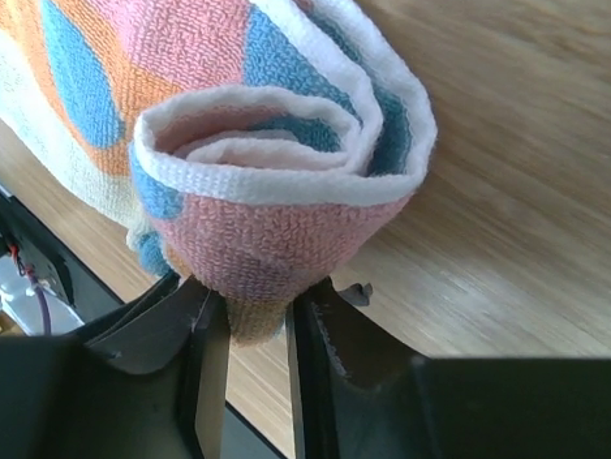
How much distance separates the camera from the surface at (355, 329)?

That's 9.0 centimeters.

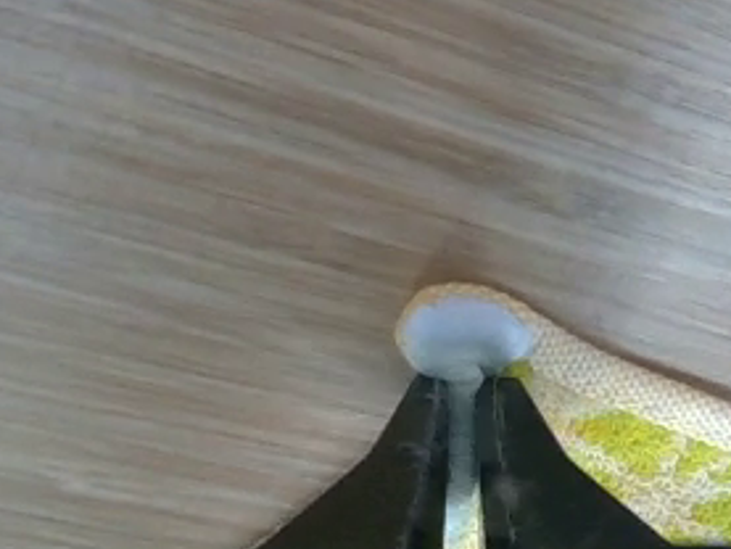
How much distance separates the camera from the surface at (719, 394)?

That's 15.2 centimeters.

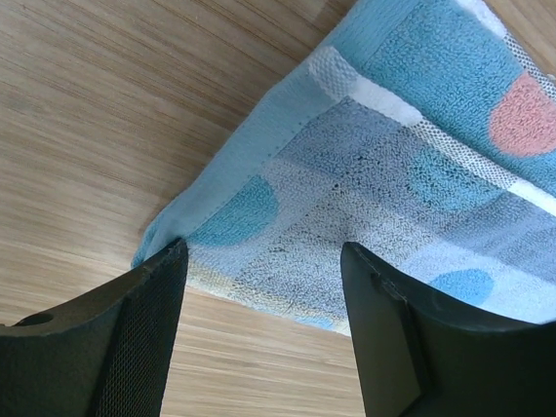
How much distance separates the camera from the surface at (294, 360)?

That's 22.8 centimeters.

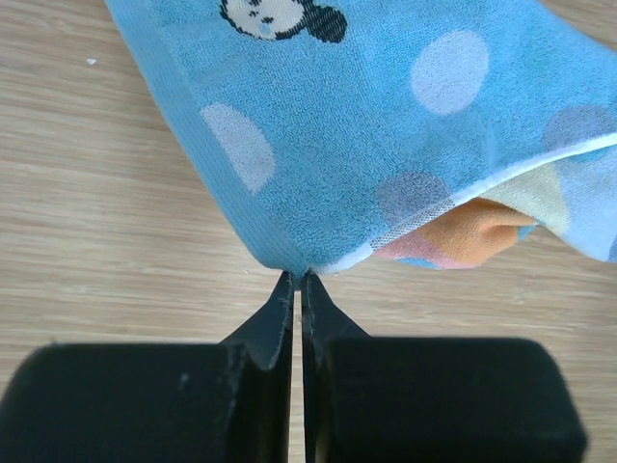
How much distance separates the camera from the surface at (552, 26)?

That's 20.0 centimeters.

